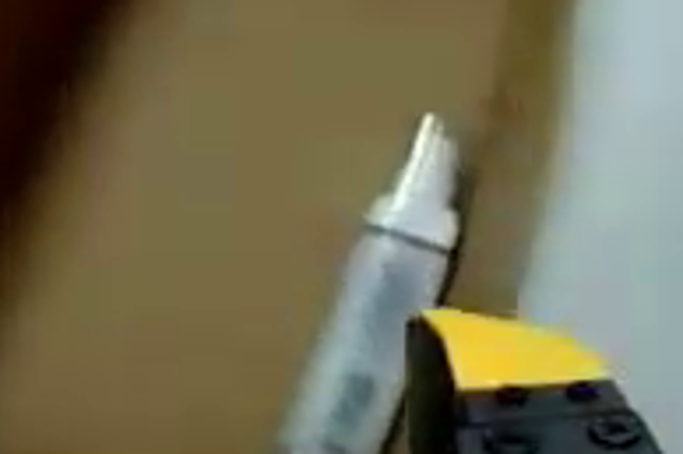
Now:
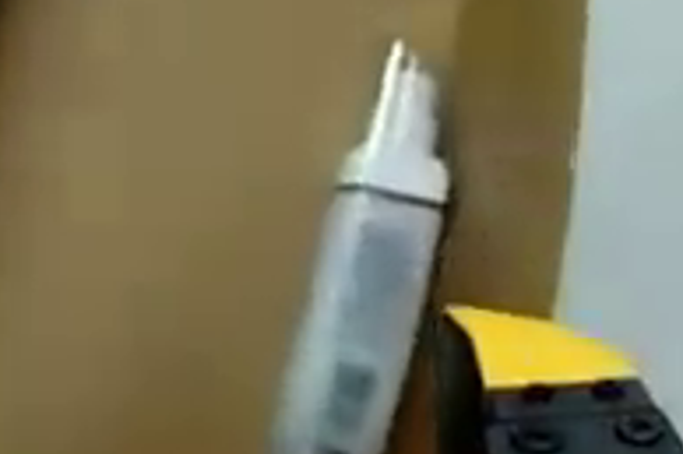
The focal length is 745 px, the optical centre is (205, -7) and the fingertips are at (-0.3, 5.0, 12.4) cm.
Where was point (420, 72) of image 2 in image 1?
[446, 138]
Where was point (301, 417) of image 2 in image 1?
[313, 417]
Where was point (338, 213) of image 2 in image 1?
[363, 251]
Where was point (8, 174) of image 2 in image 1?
[88, 208]
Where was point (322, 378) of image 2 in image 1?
[335, 385]
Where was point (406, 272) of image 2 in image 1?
[414, 303]
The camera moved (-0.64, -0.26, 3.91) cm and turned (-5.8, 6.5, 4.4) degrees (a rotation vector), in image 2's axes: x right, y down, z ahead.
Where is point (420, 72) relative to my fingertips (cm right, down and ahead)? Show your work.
In image 1: (446, 138)
Lens distortion: too large to triangulate
Estimated depth: about 19.1 cm
Right of the camera: about 5.7 cm
Down from the camera: about 2.1 cm
Offset = (right, down, depth) - fingertips = (5.7, 2.1, 19.1) - (-0.3, 5.0, 12.4) = (6.0, -2.9, 6.7) cm
Would the fingertips close on that exact spot? no
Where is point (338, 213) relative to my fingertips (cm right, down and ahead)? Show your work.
In image 1: (363, 251)
Lens distortion: too large to triangulate
Estimated depth: about 17.2 cm
Right of the camera: about 3.2 cm
Down from the camera: about 5.3 cm
Offset = (right, down, depth) - fingertips = (3.2, 5.3, 17.2) - (-0.3, 5.0, 12.4) = (3.5, 0.3, 4.8) cm
Would the fingertips close on that exact spot? no
